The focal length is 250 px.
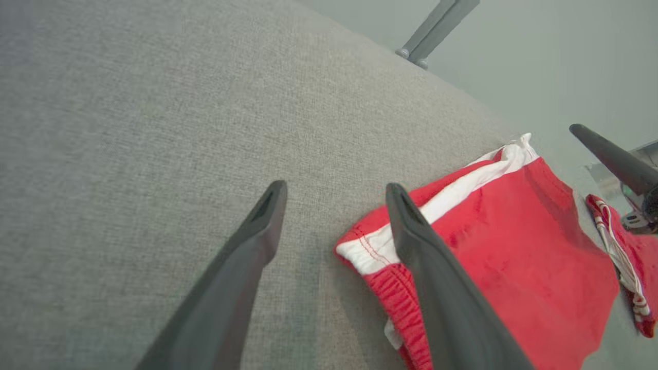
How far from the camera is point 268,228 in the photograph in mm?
80

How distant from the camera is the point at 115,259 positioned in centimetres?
10.1

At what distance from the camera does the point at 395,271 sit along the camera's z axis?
0.128 m

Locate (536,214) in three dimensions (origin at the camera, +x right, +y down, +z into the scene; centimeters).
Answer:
(22.6, 4.0, 26.2)

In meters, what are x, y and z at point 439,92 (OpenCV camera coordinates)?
(0.140, -0.106, 0.308)

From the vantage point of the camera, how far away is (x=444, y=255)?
0.070 metres

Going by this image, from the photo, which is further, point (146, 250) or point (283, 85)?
point (283, 85)

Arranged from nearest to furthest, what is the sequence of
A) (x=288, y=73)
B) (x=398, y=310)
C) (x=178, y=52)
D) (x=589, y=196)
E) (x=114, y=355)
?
(x=114, y=355) → (x=398, y=310) → (x=178, y=52) → (x=288, y=73) → (x=589, y=196)

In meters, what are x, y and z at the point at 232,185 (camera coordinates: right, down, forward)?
(-0.051, 0.004, 0.135)

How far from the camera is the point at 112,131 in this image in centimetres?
12.0

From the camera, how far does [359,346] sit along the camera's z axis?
0.428 ft

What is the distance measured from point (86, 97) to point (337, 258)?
0.156 metres

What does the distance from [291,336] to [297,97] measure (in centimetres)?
14.9

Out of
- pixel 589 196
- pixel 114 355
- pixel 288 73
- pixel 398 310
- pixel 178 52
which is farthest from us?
pixel 589 196

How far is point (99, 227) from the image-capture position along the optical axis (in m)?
0.103

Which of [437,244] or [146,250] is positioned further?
[146,250]

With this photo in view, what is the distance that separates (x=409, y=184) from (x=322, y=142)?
77mm

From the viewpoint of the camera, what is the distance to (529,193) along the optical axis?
0.895ft

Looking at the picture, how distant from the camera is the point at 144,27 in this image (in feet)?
0.504

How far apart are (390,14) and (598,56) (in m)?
0.537

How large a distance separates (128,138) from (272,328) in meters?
0.116

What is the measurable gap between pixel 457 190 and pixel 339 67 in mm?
146

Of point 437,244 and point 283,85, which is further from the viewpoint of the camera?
point 283,85
